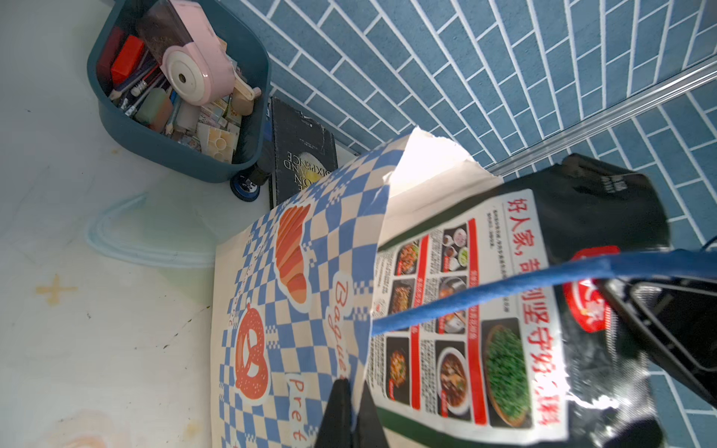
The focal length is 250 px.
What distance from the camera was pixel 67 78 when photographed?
0.863 ft

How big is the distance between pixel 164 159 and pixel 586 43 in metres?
0.703

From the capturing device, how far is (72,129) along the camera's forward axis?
0.834 feet

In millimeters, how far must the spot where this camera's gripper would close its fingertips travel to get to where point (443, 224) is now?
124

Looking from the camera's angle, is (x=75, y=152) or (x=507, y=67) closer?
(x=75, y=152)

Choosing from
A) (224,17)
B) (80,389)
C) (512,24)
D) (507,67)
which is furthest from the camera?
(507,67)

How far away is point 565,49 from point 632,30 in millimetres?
103

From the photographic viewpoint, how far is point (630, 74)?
520 millimetres

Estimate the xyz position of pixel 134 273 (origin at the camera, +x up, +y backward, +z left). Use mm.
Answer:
(-32, -258, 222)

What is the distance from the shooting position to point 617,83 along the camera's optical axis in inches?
21.14

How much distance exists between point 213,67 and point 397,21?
286 mm

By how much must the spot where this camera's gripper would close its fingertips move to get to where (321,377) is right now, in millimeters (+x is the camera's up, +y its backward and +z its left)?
(0, -4, 12)

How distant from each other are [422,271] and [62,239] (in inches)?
12.62

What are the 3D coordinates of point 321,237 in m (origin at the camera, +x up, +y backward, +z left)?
(0.001, -0.113, 0.013)

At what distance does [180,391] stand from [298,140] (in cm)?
37.6

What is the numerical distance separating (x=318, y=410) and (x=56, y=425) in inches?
10.09

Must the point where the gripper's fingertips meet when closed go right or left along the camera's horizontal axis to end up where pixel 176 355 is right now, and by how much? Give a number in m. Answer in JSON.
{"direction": "left", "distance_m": 0.183}

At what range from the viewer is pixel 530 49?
0.452 metres

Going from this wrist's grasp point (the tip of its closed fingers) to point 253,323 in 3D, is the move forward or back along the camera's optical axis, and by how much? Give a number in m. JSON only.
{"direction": "forward", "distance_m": 0.068}

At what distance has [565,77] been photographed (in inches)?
20.16

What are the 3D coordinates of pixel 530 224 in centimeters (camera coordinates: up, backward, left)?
(0.8, -14.5, -10.4)

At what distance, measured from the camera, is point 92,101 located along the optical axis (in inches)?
10.72

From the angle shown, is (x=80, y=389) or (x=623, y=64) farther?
(x=623, y=64)

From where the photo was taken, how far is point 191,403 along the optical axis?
260 millimetres

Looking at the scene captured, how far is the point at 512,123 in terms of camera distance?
2.007 ft

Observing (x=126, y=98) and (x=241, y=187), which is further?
(x=241, y=187)

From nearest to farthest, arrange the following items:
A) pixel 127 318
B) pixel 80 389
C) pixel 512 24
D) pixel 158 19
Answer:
pixel 80 389, pixel 127 318, pixel 158 19, pixel 512 24
